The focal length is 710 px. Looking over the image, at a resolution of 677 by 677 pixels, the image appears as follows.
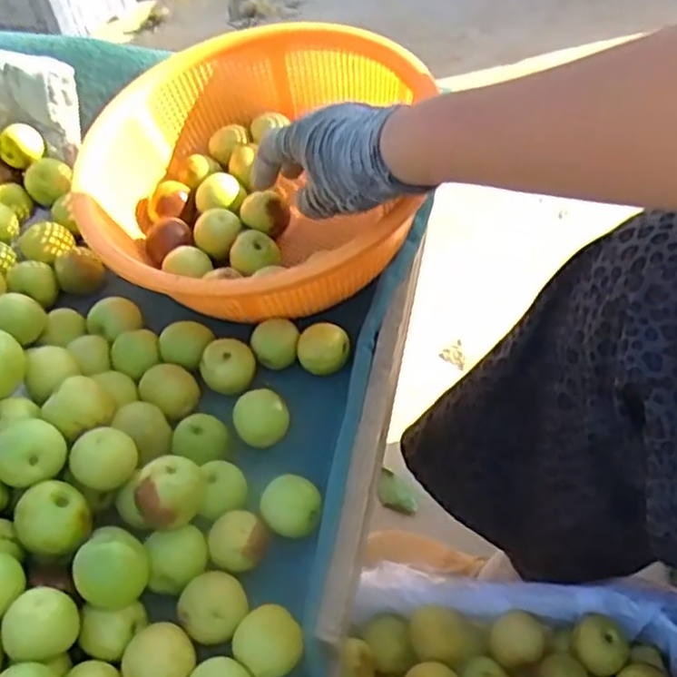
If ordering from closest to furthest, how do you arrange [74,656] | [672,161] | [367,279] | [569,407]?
1. [672,161]
2. [74,656]
3. [569,407]
4. [367,279]

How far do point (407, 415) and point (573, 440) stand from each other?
1.654 ft

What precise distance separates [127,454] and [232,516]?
0.233 feet

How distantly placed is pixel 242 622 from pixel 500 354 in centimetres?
25.1

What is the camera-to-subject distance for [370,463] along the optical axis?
0.429 metres

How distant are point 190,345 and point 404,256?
166 mm

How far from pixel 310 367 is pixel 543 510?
210 mm

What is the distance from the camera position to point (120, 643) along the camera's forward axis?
367 mm

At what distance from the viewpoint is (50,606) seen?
35.0 centimetres

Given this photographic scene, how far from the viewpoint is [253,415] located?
0.446 meters

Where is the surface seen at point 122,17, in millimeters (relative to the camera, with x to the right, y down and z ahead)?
(-528, -782, 1733)

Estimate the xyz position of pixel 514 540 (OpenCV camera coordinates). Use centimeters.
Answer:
(14.4, 16.5, 58.2)

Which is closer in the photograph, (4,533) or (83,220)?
(4,533)

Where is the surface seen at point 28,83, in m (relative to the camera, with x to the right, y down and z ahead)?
(-0.256, -0.211, 0.588)

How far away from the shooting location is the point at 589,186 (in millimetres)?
346

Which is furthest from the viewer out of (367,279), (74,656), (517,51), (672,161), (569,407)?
(517,51)

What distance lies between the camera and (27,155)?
0.598 m

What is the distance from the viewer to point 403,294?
0.508 m

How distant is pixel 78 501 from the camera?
386mm

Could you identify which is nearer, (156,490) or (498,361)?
(156,490)

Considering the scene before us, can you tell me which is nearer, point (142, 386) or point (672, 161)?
point (672, 161)

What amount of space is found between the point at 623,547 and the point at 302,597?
0.242 m

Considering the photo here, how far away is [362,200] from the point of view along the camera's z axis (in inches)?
16.66
